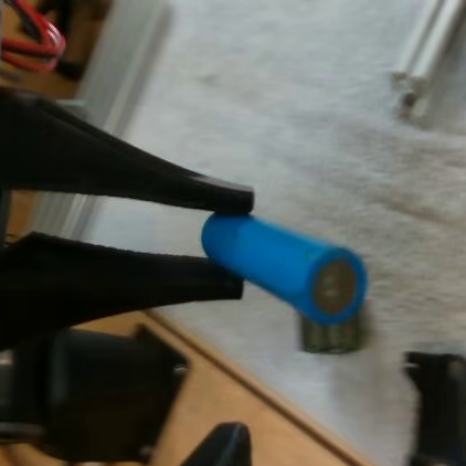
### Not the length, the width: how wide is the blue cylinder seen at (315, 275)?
roughly 1.7cm

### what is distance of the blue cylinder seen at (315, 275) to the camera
roughly 15.3cm

